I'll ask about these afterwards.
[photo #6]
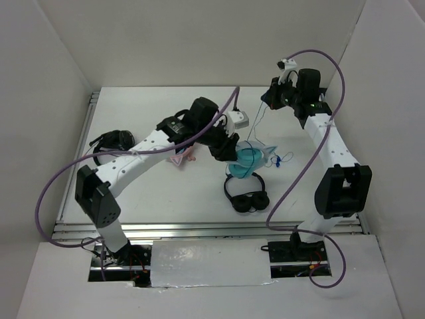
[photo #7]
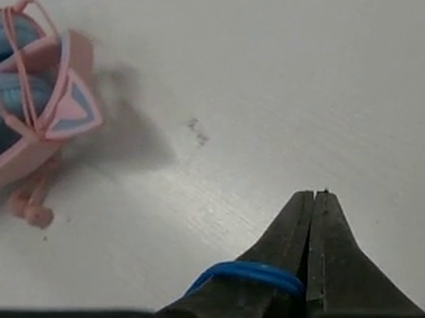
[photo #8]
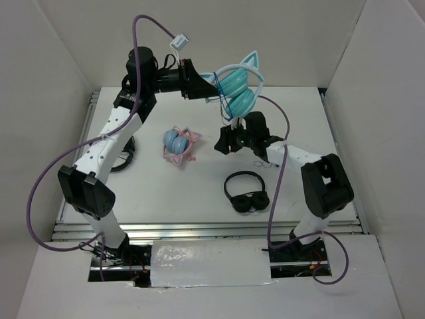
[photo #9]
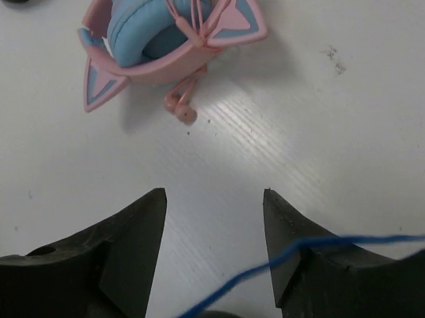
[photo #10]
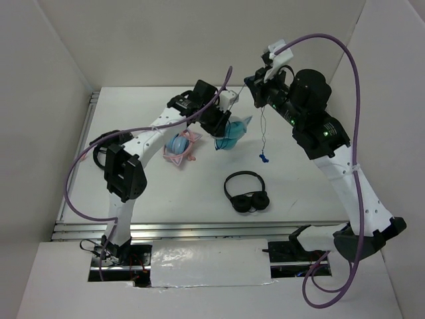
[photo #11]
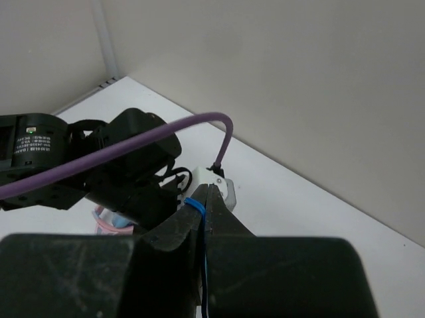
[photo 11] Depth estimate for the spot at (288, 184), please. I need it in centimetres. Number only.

73.2

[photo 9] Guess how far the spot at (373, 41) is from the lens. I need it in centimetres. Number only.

23.0

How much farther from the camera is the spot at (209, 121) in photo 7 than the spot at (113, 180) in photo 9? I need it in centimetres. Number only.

15.3

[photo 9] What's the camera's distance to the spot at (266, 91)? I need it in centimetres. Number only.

25.7

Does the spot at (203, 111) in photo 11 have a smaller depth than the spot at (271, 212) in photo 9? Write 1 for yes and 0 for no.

0

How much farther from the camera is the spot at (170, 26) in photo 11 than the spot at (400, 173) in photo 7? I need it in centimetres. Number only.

29.7

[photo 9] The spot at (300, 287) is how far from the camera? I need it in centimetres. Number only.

7.8

